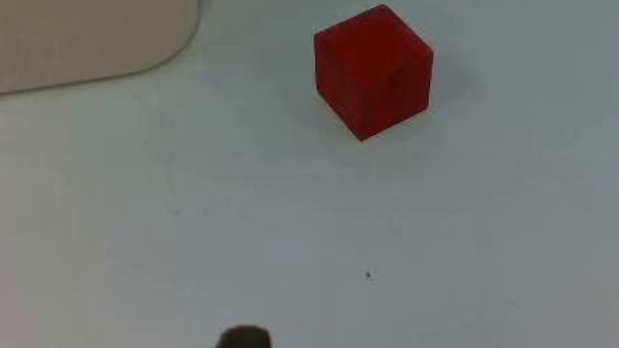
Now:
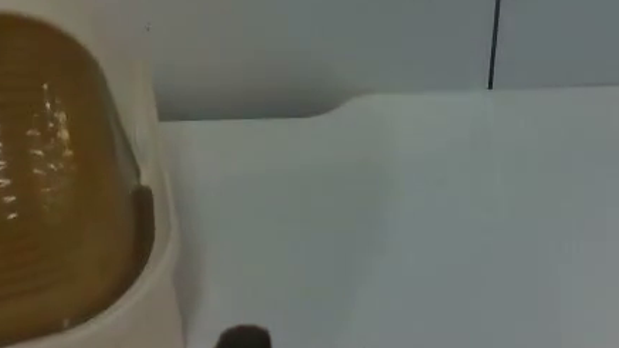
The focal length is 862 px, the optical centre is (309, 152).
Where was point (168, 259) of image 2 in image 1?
out of view
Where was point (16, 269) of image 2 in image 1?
out of view
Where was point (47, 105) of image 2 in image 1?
out of view
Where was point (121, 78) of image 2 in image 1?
out of view
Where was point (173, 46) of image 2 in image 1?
out of view
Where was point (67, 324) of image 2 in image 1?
out of view
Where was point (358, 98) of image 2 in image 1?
out of view
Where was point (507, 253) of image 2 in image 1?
out of view
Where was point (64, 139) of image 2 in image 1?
out of view
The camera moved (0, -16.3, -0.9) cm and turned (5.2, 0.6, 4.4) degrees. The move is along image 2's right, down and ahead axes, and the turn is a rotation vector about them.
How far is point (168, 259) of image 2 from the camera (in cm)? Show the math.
Same point in image 1: out of view, so can't triangulate
Depth by eye ≈ 48.0 cm
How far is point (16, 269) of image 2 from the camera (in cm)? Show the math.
Same point in image 1: out of view, so can't triangulate
Depth by eye ≈ 44.0 cm
